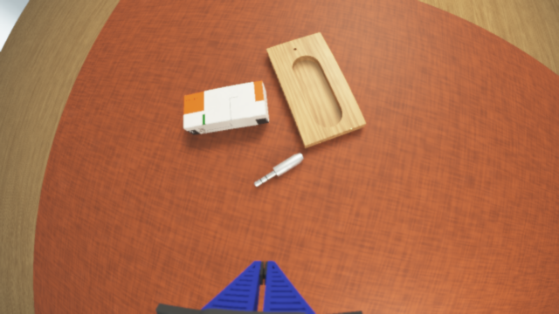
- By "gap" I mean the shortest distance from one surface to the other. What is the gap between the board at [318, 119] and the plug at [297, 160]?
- 1.0 cm
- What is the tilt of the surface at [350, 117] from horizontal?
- 0 degrees
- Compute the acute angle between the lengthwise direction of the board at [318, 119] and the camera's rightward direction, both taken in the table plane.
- 71 degrees
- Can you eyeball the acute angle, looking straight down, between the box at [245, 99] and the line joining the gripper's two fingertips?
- 7 degrees
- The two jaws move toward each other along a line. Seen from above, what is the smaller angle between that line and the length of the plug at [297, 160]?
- 32 degrees
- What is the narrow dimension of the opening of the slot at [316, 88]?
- 3.9 cm
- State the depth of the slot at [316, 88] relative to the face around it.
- 1.3 cm
